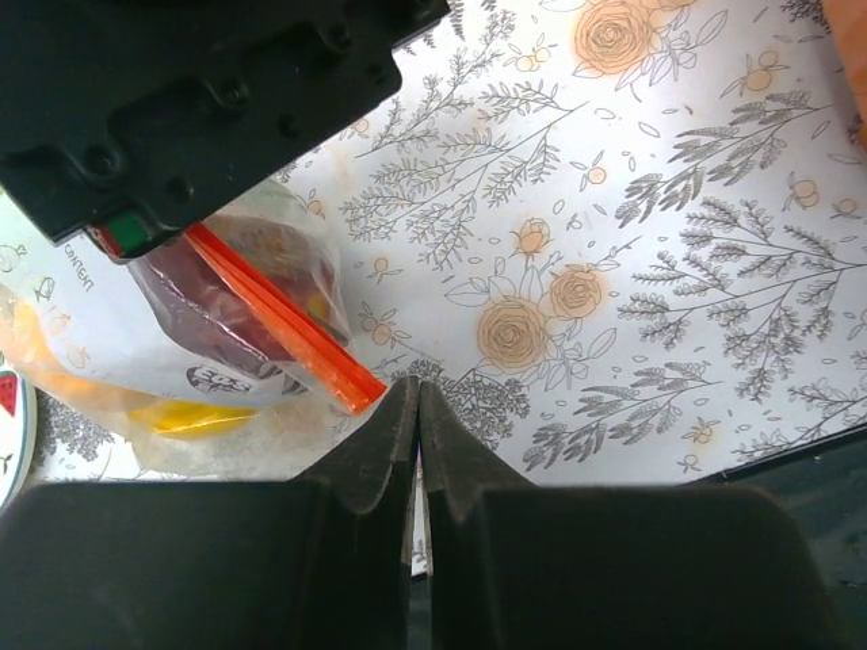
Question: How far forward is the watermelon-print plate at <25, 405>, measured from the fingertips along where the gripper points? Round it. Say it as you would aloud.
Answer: Twelve centimetres

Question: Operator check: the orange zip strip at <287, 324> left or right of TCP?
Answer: Left

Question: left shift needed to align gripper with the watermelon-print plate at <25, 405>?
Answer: Yes

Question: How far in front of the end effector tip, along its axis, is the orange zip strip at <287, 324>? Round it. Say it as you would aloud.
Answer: Two centimetres

